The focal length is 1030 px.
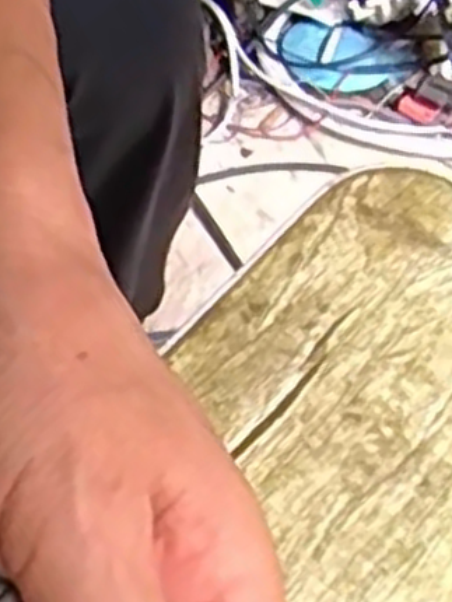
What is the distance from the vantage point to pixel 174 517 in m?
0.21

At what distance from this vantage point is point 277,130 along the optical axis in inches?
40.31

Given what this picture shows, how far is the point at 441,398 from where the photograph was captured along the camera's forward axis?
355mm

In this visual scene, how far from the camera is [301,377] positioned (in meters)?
0.35

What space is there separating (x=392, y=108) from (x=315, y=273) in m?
0.72

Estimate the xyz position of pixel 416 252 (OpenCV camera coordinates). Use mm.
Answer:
(69, -18, 383)

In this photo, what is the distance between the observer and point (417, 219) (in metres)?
0.39

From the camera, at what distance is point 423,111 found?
1046 millimetres

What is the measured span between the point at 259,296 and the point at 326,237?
0.125 feet

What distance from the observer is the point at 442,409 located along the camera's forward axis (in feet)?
1.16

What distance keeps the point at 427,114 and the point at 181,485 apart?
0.89m

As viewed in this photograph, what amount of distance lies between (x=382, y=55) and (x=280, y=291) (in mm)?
745

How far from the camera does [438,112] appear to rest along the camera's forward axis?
3.444 ft

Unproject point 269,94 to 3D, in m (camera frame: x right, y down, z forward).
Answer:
(0.045, -0.210, 1.035)

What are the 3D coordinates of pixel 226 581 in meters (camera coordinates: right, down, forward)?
(0.000, 0.057, 0.222)

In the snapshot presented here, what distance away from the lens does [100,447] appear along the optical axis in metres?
0.20

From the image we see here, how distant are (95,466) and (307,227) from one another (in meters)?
0.20
